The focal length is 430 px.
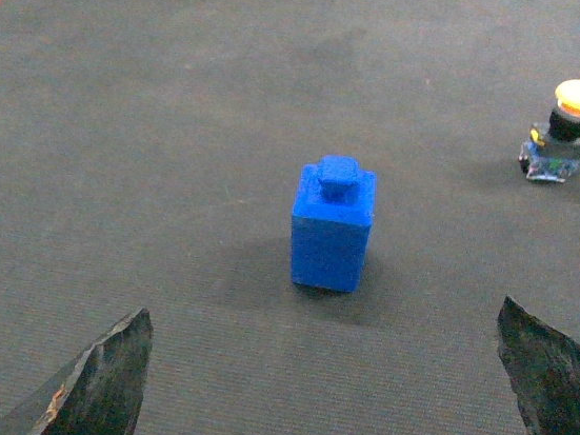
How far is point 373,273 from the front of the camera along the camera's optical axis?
0.295 metres

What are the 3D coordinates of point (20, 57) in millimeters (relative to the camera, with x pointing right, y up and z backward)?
(-333, 198, -526)

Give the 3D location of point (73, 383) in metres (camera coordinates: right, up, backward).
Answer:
(-0.037, -0.028, -0.071)

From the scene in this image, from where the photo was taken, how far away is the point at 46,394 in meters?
0.069

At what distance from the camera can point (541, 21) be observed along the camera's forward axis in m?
0.636

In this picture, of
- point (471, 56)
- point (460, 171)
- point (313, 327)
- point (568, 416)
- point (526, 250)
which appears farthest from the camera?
point (471, 56)

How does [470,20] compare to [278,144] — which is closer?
[278,144]

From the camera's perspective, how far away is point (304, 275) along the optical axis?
276 millimetres

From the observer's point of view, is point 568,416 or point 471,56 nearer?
point 568,416

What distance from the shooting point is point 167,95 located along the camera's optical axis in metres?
0.465

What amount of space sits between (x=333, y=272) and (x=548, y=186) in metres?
0.223

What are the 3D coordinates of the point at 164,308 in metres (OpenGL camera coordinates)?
(-0.081, -0.059, -0.273)

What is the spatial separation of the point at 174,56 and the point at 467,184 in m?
0.381

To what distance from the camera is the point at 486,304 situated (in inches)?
10.96

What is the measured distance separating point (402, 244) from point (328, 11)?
1.549ft

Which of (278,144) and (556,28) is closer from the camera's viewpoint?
(278,144)

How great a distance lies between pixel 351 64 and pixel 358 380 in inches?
15.63

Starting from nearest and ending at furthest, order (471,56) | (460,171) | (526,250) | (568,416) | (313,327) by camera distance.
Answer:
1. (568,416)
2. (313,327)
3. (526,250)
4. (460,171)
5. (471,56)

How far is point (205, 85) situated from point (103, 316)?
11.82 inches

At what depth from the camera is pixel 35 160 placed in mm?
379

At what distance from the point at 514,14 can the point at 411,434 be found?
66.6 cm

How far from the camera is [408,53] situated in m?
0.550

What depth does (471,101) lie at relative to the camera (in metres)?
0.464
